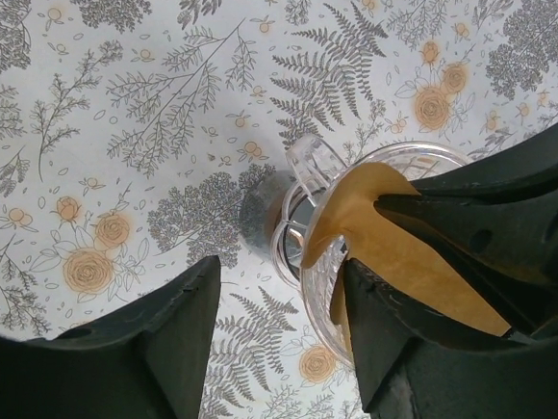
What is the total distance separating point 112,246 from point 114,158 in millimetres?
76

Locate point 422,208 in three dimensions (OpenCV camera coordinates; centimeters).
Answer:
(5.1, 0.0, 13.1)

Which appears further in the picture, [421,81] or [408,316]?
[421,81]

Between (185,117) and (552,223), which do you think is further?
(185,117)

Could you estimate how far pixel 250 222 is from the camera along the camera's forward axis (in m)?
0.35

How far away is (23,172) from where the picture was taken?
1.004ft

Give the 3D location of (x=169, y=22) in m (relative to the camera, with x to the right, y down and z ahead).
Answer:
(-0.093, -0.159, 0.323)

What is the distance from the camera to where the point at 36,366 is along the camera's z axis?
45 mm

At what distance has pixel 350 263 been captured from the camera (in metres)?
0.14

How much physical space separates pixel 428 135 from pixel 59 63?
348mm

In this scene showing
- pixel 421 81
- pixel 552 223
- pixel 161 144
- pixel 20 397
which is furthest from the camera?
pixel 421 81

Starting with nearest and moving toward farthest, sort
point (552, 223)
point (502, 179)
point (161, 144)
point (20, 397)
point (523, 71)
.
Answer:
point (20, 397) < point (552, 223) < point (502, 179) < point (161, 144) < point (523, 71)

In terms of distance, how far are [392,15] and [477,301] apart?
317mm

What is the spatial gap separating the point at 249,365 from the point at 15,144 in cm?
28.2

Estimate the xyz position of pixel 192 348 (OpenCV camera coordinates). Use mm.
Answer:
(-25, 39, 106)

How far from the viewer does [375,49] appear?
1.211ft

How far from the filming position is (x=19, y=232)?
1.013 ft

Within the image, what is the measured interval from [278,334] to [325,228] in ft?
0.81

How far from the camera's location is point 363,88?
37.0 centimetres

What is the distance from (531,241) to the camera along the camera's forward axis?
0.07 metres

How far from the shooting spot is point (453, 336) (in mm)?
71

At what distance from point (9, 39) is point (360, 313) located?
1.115ft
